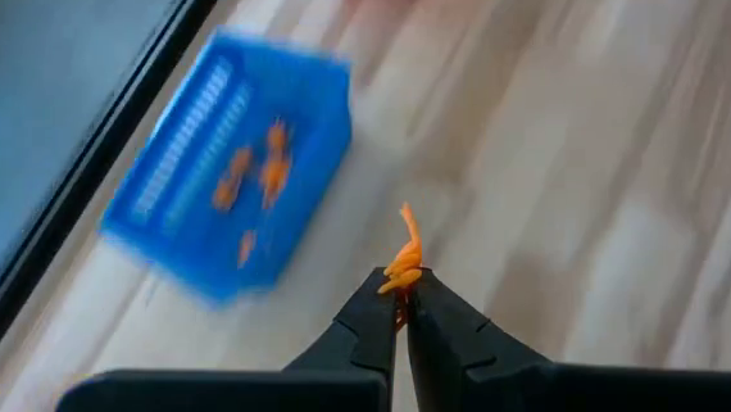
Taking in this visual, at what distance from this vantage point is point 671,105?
0.23 meters

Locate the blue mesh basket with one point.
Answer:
(227, 176)

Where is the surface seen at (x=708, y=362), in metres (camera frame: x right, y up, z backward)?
(0.162, -0.074, -0.193)

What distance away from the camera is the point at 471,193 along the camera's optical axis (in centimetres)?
25.4

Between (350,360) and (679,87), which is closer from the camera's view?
(350,360)

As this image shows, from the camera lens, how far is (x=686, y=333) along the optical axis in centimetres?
19.9

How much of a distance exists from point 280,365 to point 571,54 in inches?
10.50

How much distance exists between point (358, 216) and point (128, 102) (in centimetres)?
22.9

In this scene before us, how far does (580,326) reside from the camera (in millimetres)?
213

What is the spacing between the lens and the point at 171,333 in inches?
11.20

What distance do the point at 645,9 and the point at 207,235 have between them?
0.32 metres

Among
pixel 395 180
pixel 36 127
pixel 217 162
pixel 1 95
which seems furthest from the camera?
pixel 1 95

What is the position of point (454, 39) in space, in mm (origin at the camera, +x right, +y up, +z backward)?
(62, 116, -293)

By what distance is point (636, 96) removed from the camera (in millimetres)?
243

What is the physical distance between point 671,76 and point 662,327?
0.14m

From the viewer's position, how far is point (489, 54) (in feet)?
0.92

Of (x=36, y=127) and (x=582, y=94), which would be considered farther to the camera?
(x=36, y=127)

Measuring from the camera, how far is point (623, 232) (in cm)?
22.2
